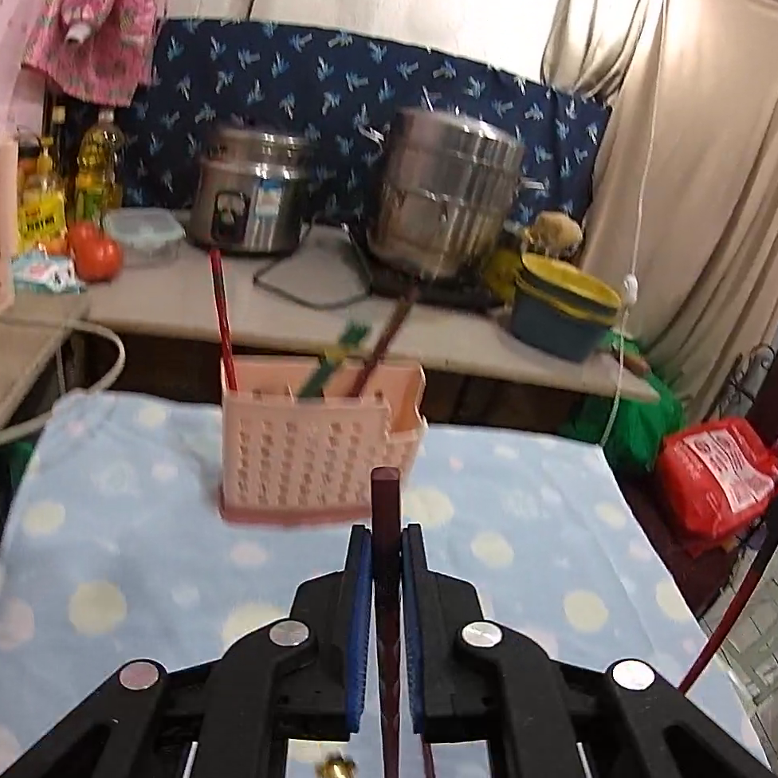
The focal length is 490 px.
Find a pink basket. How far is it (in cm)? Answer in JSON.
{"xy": [298, 463], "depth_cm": 42.3}
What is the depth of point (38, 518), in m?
0.376
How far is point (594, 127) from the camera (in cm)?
107.9
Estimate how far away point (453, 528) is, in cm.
50.5
